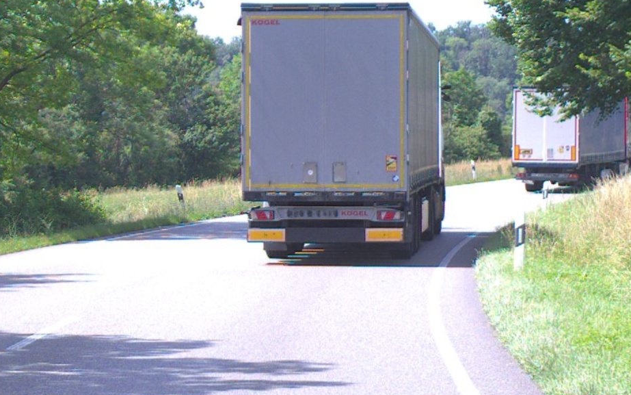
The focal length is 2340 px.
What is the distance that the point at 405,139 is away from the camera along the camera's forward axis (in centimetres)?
3462

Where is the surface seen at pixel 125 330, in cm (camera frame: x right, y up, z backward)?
(-177, -124, -2184)

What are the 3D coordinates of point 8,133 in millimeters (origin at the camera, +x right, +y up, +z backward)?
(-6735, 1403, -51223)

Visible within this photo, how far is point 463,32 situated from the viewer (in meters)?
34.7

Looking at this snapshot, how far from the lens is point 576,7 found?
4566 centimetres

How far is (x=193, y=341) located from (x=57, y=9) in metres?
28.1

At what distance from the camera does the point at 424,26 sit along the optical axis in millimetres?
34236

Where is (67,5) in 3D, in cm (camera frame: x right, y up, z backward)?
(-523, 402, -4927)

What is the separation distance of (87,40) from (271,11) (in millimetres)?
17854

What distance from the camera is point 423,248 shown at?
36.9 meters

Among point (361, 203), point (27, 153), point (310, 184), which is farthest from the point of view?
point (27, 153)

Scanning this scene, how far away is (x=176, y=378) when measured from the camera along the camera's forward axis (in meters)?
17.2

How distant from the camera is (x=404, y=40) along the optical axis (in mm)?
34614

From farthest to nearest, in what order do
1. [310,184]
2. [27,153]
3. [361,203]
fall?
[27,153] > [361,203] > [310,184]

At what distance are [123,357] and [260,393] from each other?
10.8ft

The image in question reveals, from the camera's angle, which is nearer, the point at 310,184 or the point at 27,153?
the point at 310,184

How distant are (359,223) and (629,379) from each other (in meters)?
22.2

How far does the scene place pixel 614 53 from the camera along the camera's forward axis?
152ft

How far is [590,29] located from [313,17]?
1255 cm

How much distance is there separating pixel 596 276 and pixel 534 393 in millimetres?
10735

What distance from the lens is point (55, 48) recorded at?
5523 centimetres
